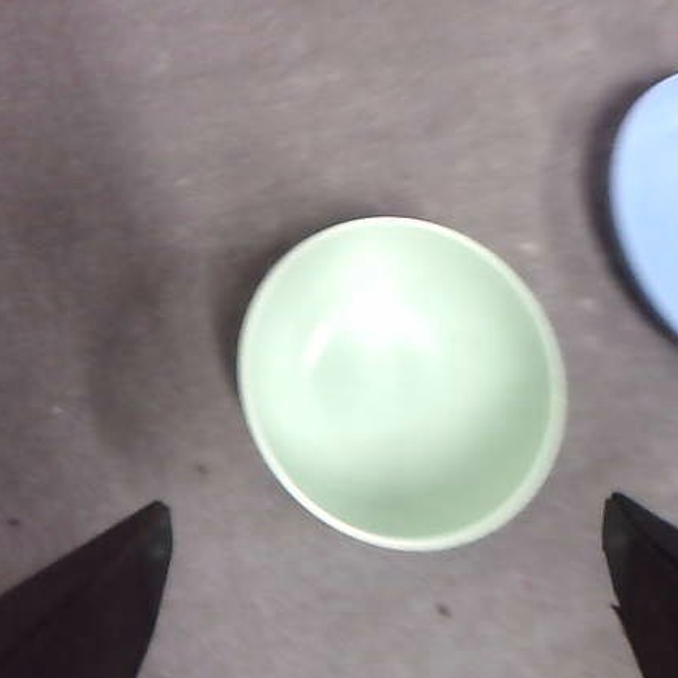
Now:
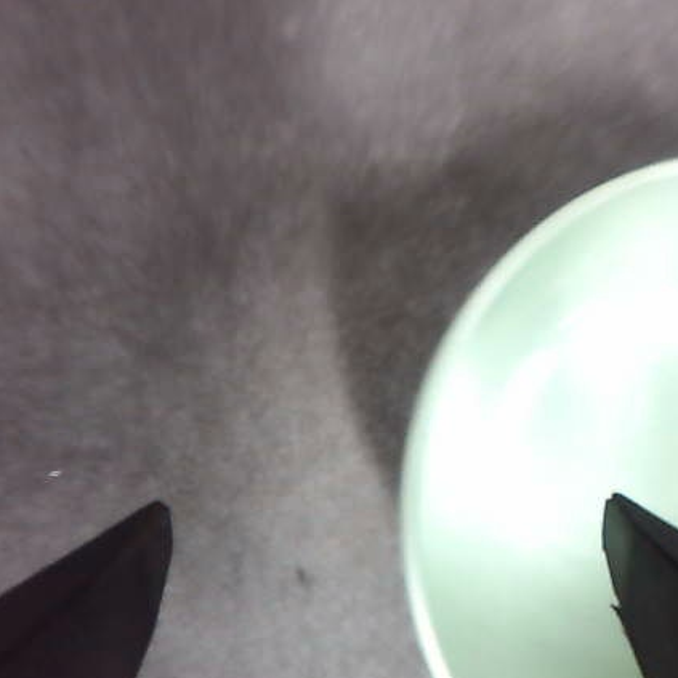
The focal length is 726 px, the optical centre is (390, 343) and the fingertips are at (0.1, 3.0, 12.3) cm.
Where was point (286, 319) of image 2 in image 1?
[186, 325]
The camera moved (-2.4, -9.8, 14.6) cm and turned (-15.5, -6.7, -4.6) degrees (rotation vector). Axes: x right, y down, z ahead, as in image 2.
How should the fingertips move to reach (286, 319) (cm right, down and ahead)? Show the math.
Match in image 1: (186, 325)
Lens distortion: small
Without the rotation = (186, 325) rotated by (15.5, 6.7, 4.6) degrees = (278, 112)
Disparity in y = 112 - 319 = -207 px
Pixels from centre = 112 - 343 = -231 px
Depth = (focal length × move down - pixels from centre × move ahead) / disparity = (726 × (-9.8) - (-231) × 14.6) / (-207) = (-7114.8 - (-3372.6)) / (-207) = -3742.2 / (-207) = 18.1 cm
Right of the camera = (x - centre x) × depth / focal length = (286 - 390) × 18.1 / 726 = -2.6 cm
Down from the camera = (y - centre y) × depth / focal length = (319 - 343) × 18.1 / 726 = -0.6 cm
From the fingertips = (right, down, depth) - fingertips = (-2.6, -0.6, 18.1) - (0.1, 3.0, 12.3) = (-2.7, -3.6, 5.8) cm
Is that point where the fingertips would close? no
